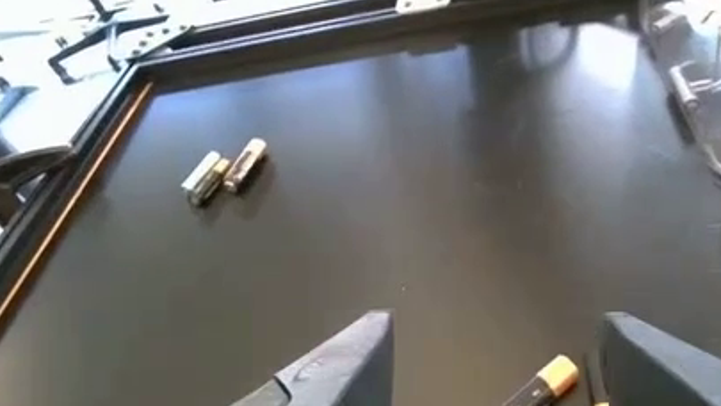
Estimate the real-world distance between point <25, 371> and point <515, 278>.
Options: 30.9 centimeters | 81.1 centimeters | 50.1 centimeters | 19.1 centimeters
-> 30.9 centimeters
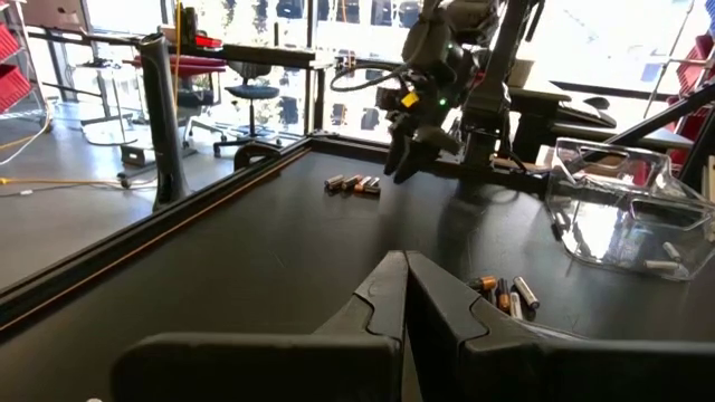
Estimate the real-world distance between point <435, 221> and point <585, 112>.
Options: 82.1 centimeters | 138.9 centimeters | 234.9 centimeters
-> 82.1 centimeters
